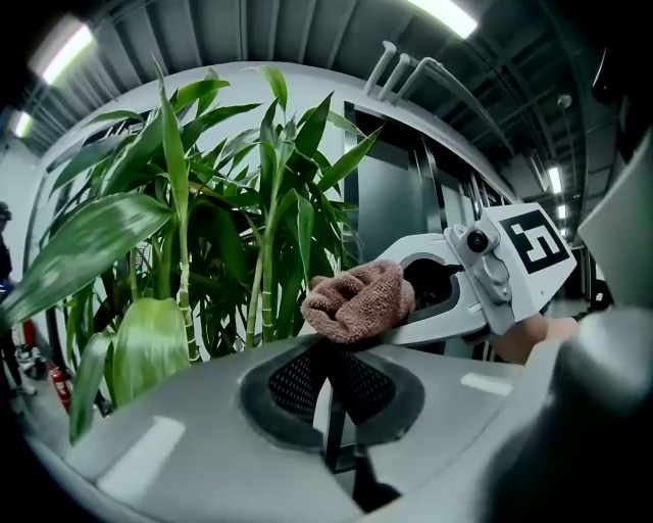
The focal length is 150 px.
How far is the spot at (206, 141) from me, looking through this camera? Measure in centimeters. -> 57.8 cm.
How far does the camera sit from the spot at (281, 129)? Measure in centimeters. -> Looks like 20.8 cm.
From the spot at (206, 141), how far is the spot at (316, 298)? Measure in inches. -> Close to 41.0 in.
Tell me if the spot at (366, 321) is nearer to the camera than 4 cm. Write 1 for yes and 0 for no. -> 0
